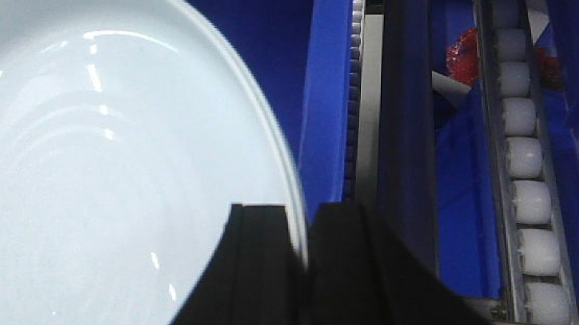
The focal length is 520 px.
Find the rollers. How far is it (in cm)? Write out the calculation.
Location: (525, 171)
Edge pixels: (525, 138), (525, 177)
Size in pixels = 177 - 138 = 39 px
Actual size: about 3.1 cm
Depth = focal length * actual size / size in pixels = 520 * 3.1 / 39 = 41.3 cm
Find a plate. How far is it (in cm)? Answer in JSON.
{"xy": [101, 171], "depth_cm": 17.0}
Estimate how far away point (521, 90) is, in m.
0.428
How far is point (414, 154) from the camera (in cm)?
36.2
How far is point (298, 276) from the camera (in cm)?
9.5
